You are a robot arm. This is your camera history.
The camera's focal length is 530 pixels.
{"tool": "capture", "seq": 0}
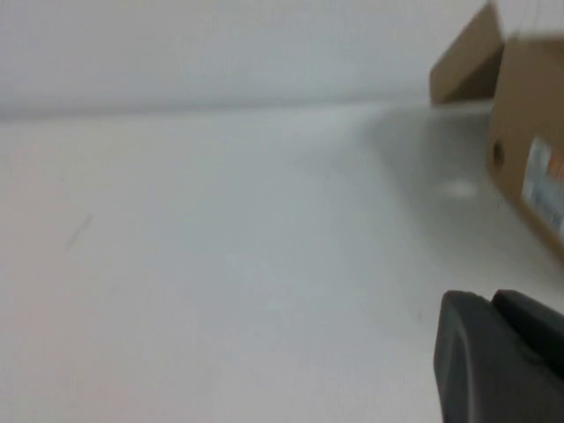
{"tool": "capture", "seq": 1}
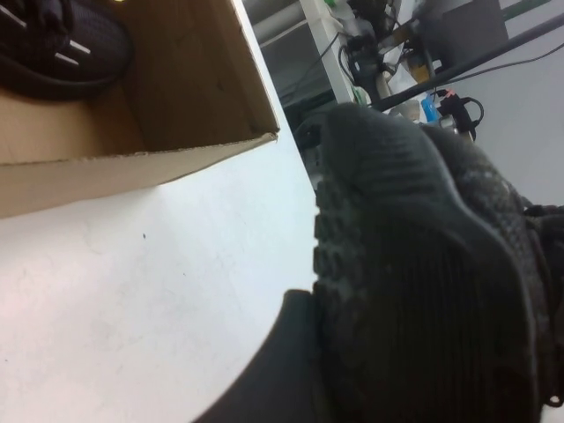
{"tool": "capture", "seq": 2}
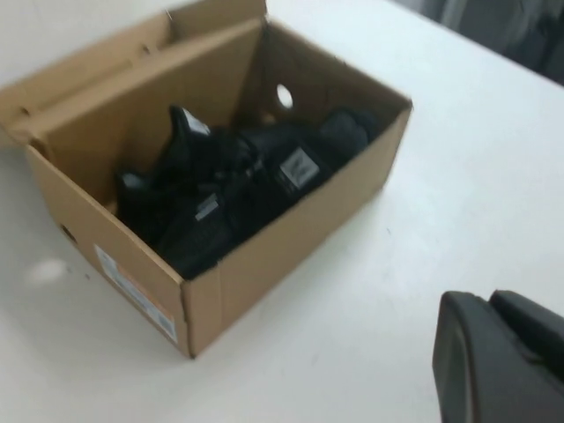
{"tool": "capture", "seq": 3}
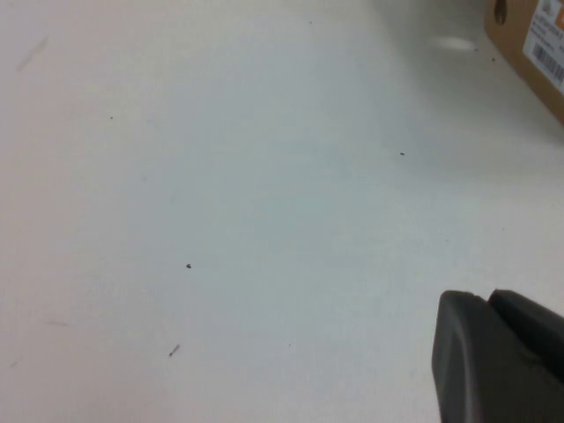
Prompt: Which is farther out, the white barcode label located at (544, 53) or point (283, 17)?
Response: point (283, 17)

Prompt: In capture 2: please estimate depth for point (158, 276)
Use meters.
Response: 0.420 meters

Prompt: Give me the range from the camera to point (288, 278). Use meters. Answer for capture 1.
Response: 0.647 meters

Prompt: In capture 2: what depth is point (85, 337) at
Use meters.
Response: 0.506 meters

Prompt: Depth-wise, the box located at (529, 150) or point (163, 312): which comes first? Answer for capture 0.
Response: point (163, 312)

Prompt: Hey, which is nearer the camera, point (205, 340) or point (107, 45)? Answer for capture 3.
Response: point (205, 340)

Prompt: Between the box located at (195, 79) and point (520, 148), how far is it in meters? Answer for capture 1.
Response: 2.455 meters

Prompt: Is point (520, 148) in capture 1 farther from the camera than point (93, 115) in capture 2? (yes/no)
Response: yes

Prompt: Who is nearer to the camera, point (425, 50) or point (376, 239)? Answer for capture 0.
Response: point (376, 239)

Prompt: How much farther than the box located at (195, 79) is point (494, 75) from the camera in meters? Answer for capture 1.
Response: 2.136 meters

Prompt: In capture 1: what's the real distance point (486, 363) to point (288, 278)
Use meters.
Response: 0.567 meters

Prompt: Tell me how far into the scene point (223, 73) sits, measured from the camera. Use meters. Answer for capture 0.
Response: 0.725 meters

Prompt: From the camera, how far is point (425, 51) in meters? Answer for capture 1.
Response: 1.992 meters

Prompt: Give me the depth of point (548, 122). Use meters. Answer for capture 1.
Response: 2.503 meters

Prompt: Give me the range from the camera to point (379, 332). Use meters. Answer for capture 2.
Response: 0.525 meters

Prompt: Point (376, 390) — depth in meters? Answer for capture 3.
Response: 0.230 meters

